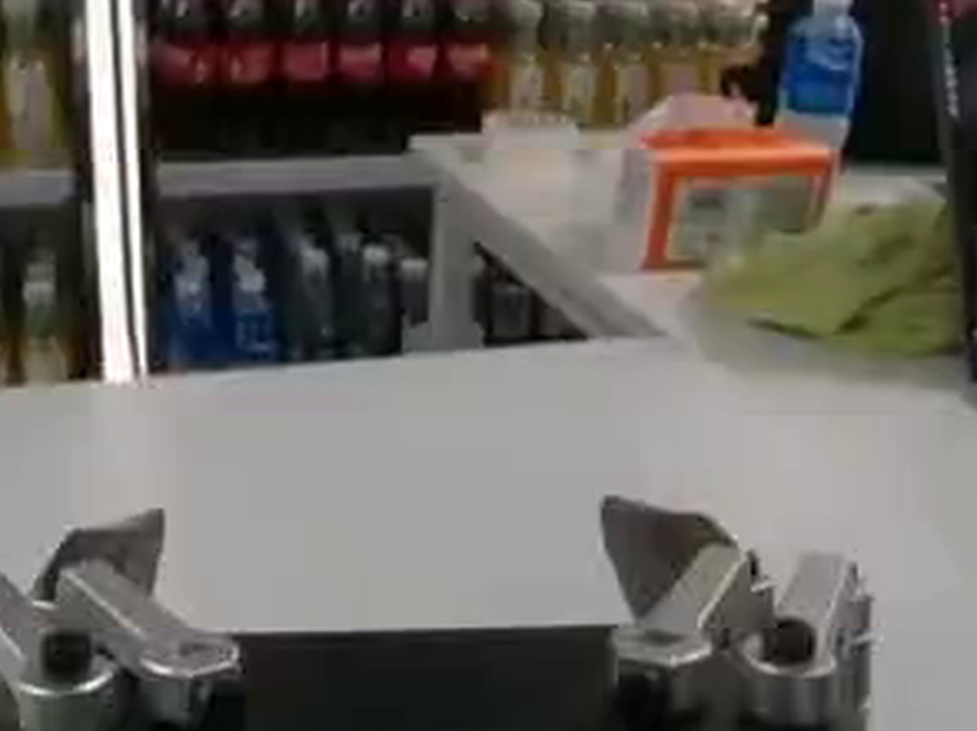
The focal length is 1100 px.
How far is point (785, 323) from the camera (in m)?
0.72
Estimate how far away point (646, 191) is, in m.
0.83
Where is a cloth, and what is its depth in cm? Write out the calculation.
Pixel: (852, 284)
Endpoints: (824, 217), (838, 342)
Size in the image = √((838 - 824)² + (342 - 217)²) = 126 px
Physical size ≈ 8.4 cm
Distance from the camera = focal length · physical size / size in the image = 1100 · 8.4 / 126 = 73.3 cm
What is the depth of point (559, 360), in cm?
66.9
